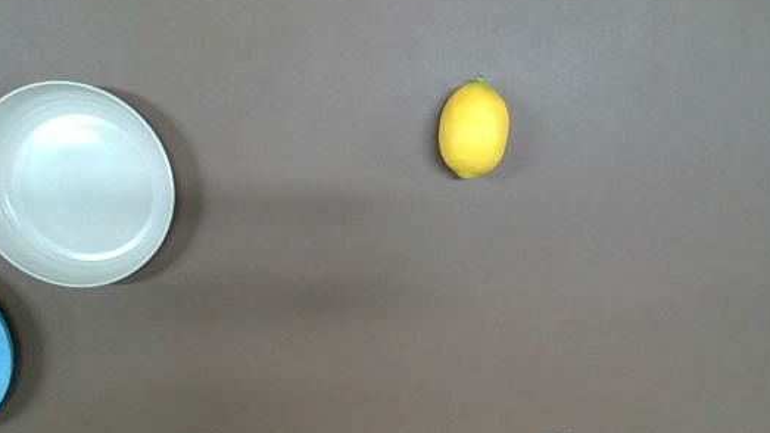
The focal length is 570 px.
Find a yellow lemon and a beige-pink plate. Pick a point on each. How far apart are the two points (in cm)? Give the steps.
Yellow lemon: pixel (473, 130), depth ≈ 50.0 cm
Beige-pink plate: pixel (69, 181), depth ≈ 56.3 cm
Offset across the image ≈ 39.6 cm
Depth offset = 56.3 - 50.0 = 6.3 cm
Distance = √(offset across the image² + depth offset²) = √(39.6² + 6.3²) = 40.1 cm
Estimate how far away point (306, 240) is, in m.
0.581
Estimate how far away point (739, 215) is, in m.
0.577
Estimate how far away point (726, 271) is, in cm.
58.8
